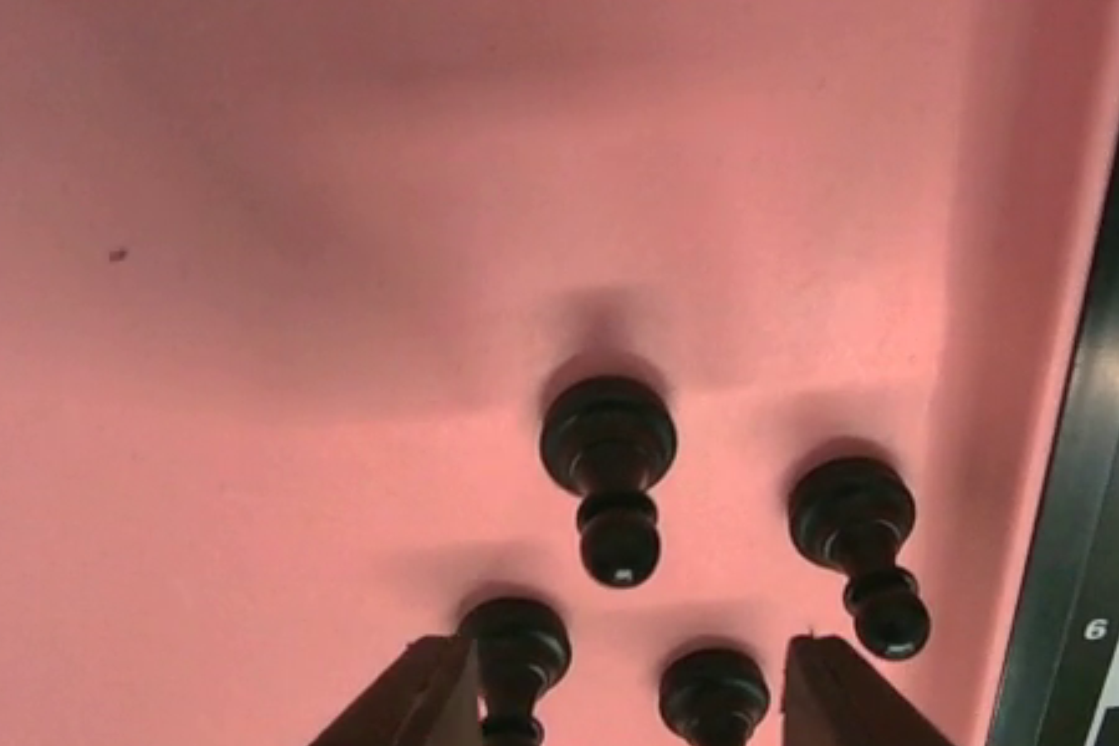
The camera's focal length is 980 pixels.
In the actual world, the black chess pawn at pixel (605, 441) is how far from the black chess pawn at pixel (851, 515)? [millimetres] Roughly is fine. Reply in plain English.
I'd say 32 mm.
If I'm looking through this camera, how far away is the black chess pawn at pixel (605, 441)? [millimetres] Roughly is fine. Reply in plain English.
Roughly 107 mm from the viewpoint.
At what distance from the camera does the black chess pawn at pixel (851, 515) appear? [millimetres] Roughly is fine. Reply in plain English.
Maybe 116 mm.
